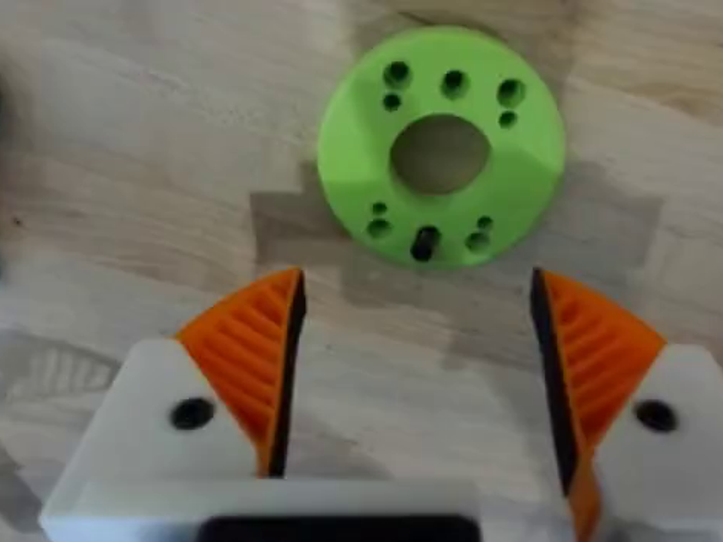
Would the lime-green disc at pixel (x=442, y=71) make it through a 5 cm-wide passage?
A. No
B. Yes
A
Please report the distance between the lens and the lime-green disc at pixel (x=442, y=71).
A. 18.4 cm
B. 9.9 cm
A
